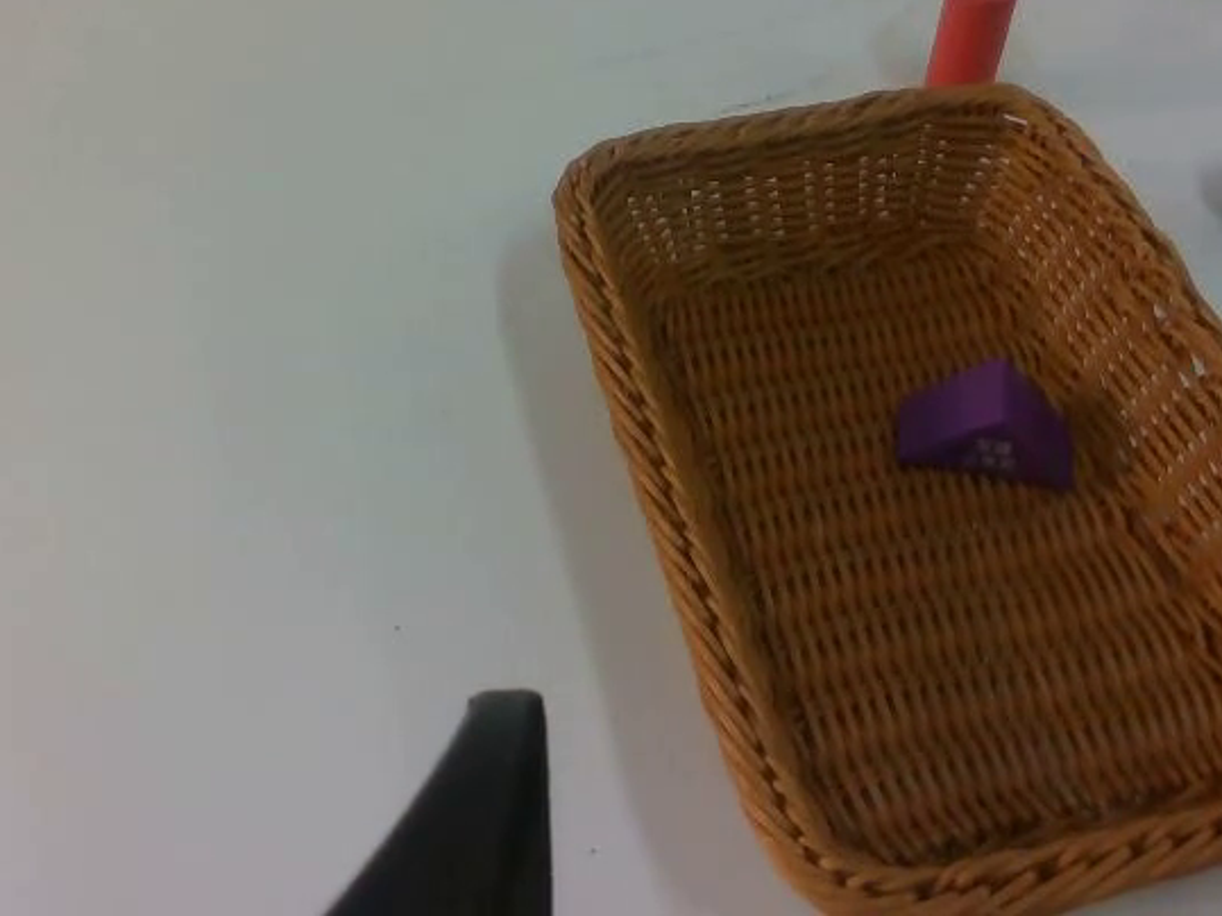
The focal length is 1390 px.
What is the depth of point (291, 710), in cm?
44.0
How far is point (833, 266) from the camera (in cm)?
56.1
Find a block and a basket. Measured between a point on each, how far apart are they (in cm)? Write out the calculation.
Block: at (982, 425), depth ≈ 47.4 cm
Basket: at (606, 318), depth ≈ 47.1 cm
Gap in the image plane ≈ 13.3 cm
Depth gap = 47.4 − 47.1 = 0.3 cm
Distance = √(gap in the image plane² + depth gap²) = √(13.3² + 0.3²) = 13.3 cm
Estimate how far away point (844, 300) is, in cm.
54.9
